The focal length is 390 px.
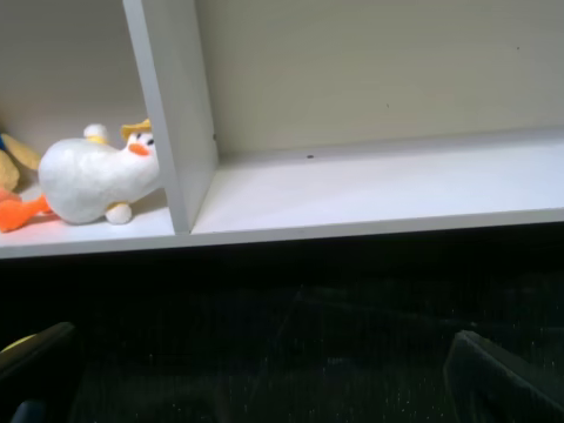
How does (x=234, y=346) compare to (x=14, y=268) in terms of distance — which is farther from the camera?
(x=14, y=268)

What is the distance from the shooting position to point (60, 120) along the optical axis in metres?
0.435

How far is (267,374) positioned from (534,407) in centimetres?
24.9

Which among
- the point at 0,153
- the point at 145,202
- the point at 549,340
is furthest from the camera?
the point at 0,153

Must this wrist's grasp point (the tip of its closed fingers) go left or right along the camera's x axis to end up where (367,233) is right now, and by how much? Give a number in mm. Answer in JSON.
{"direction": "right", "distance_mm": 73}

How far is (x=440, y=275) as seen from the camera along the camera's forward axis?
0.377 m

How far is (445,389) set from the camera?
0.274 metres

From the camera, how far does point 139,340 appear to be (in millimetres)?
335

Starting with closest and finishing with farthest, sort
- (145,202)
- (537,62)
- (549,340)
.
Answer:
(549,340) < (145,202) < (537,62)

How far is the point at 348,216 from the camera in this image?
1.052ft

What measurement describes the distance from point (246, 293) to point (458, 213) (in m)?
0.205

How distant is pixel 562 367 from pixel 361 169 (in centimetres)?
23.3

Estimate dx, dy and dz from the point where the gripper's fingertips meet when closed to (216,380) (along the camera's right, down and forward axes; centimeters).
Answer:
(-4.6, 9.9, 19.4)

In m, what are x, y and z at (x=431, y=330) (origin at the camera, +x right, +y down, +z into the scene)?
(0.123, 0.098, 0.320)

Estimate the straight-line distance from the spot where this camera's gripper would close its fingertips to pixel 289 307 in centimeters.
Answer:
26.5

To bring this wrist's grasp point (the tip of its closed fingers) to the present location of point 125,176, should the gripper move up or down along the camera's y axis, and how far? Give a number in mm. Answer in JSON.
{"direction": "up", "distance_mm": 61}

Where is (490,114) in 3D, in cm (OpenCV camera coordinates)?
(24.9, -11.6, 47.2)

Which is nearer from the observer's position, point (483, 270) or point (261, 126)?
point (483, 270)

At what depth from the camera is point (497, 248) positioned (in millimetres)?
403

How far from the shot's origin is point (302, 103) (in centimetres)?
45.7

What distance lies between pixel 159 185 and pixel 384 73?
0.283 metres

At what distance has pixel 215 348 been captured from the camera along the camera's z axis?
32.0 centimetres

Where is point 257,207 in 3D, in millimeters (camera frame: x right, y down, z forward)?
(-22, -4, 349)

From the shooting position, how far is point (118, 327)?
352 mm

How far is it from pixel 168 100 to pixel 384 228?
196mm

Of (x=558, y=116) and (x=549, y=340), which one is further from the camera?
(x=558, y=116)

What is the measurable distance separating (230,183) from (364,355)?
21.1 cm
